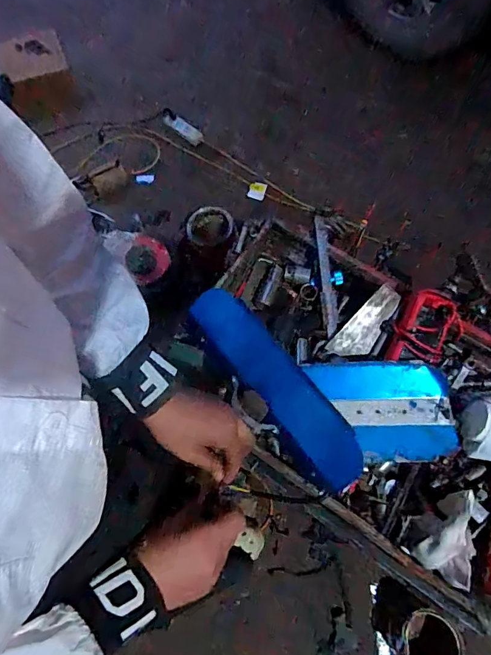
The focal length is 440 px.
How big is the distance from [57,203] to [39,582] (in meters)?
0.265

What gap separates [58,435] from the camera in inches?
9.33

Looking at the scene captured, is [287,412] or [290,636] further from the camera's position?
[290,636]

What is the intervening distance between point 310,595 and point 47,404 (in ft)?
4.075

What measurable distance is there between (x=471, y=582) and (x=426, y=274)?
0.478 meters

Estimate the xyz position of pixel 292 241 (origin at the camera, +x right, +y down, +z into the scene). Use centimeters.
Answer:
(8.4, -14.9, 78.5)

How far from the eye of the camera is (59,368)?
25.1 cm

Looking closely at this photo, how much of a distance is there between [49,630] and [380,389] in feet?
1.603

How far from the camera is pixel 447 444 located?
59.8cm

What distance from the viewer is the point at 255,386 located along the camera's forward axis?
0.459 meters

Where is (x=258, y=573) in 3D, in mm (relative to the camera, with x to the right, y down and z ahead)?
(39, 715, 1244)

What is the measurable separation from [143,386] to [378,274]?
487 millimetres

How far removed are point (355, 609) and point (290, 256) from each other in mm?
999

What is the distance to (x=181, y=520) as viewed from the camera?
43.5 centimetres

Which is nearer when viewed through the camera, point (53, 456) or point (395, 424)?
point (53, 456)

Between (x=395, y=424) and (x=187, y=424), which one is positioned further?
(x=395, y=424)

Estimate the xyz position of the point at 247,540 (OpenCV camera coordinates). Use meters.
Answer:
(0.007, 0.589, 1.191)

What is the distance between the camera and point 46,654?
12.66 inches

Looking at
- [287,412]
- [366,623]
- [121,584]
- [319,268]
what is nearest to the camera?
[121,584]

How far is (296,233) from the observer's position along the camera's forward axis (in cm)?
77.7

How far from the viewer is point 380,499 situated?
631 millimetres

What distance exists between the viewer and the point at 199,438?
1.442ft

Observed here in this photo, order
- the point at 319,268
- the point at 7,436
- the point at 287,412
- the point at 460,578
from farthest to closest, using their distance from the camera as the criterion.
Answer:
the point at 319,268 > the point at 460,578 > the point at 287,412 > the point at 7,436
